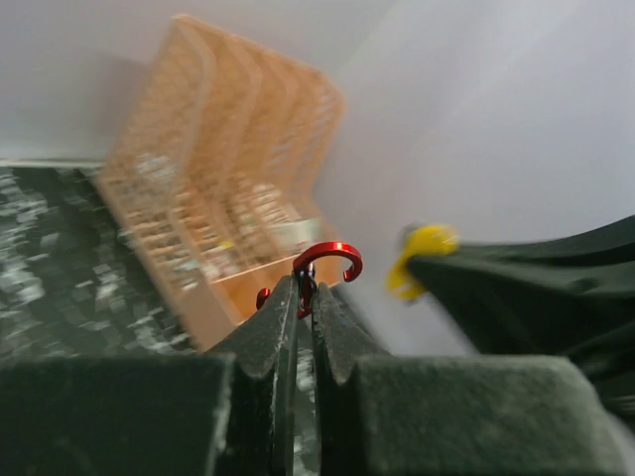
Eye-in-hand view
<question>quick q: point (467, 180) farther from cam than point (195, 284)?</question>
<answer>Yep</answer>
<question>Would you say point (631, 339) is behind point (591, 92), depth-wise, from the camera's view?</question>
<answer>Nope</answer>
<question>Where along the depth axis is point (297, 92), counting from the camera? [centimeters] Leave out the unit.</question>
<answer>66.4</answer>
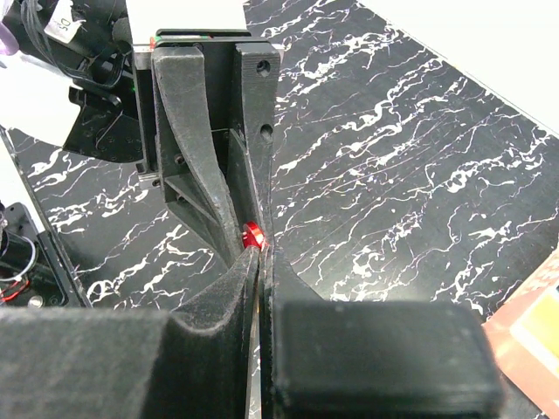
<question>quick q: point (131, 137) farther from cam than point (521, 285)?</question>
<answer>Nope</answer>
<question>Would you say point (387, 238) is behind point (223, 392), depth-wise, from the camera's view?</question>
<answer>Yep</answer>
<question>Where along the depth axis is point (64, 100), counting from the camera? [centimeters] Leave out the unit.</question>
<answer>23.3</answer>
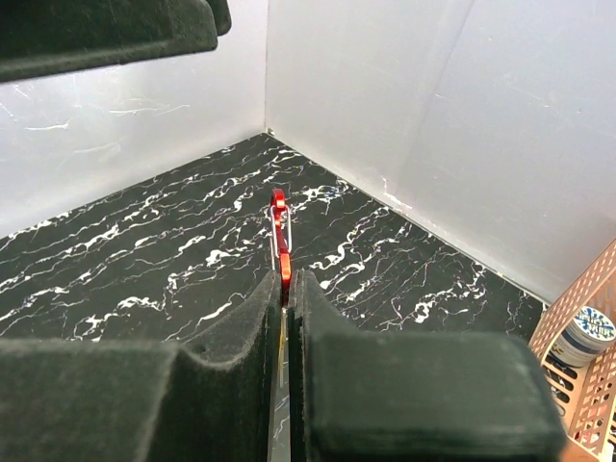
<question>quick q: point (46, 43) farther from cam than point (586, 154)?</question>
<answer>Nope</answer>
<question>Would you say point (312, 157) is behind point (145, 51), depth-wise, from the camera's view?</question>
<answer>Yep</answer>
<question>Where along the depth axis is point (392, 269), counting from the camera? [centimeters] Leave out the unit.</question>
<answer>66.0</answer>
